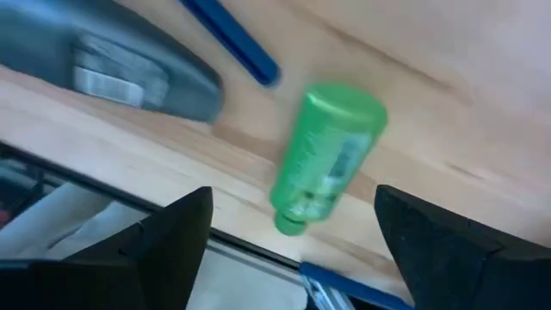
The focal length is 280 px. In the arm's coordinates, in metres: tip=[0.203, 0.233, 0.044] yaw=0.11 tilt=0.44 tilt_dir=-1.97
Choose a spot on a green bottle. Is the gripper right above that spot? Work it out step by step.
Green bottle: at (327, 153)
Where the gripper would land: (312, 147)
Offset right in the picture: about 0.008 m
Offset up in the picture: about -0.002 m
Picture right, in the arm's axes = (cos(yaw), sin(yaw)) = (cos(0.11), sin(0.11)) = (0.994, 0.110)
Picture up, in the arm's axes = (-sin(yaw), cos(yaw)) = (-0.110, 0.994)
Move = offset right * picture right + offset up * picture up = 0.008 * (0.994, 0.110) + (-0.002) * (-0.110, 0.994) = (0.008, -0.001) m
Goal = tip + move = (0.203, 0.233) + (0.008, -0.001) = (0.211, 0.232) m
Length of the move = sqrt(0.008^2 + (-0.001)^2) = 0.008 m
Lined up (within 0.02 m)? 0.008 < 0.02, so yes
